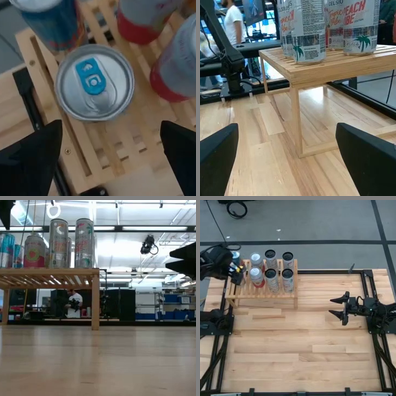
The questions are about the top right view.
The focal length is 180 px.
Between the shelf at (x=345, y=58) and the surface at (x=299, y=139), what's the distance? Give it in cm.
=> ~16.4 cm.
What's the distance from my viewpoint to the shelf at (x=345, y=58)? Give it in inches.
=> ~12.6 in.
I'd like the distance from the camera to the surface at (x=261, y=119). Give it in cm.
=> ~49.2 cm.
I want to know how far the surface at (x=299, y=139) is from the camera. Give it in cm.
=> ~32.8 cm.
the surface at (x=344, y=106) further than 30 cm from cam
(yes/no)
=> Yes.
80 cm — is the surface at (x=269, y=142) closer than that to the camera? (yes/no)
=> Yes.
